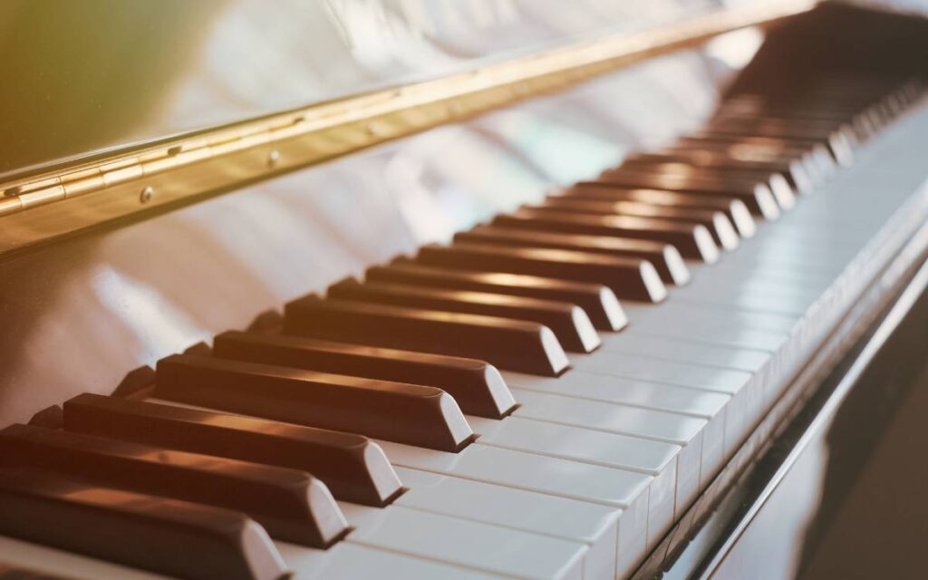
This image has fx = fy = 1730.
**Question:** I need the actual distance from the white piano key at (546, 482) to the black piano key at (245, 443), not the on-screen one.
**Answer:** Around 7.0 centimeters

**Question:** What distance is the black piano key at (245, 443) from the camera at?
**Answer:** Around 39.8 centimeters

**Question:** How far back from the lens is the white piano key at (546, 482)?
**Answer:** Around 40.3 centimeters

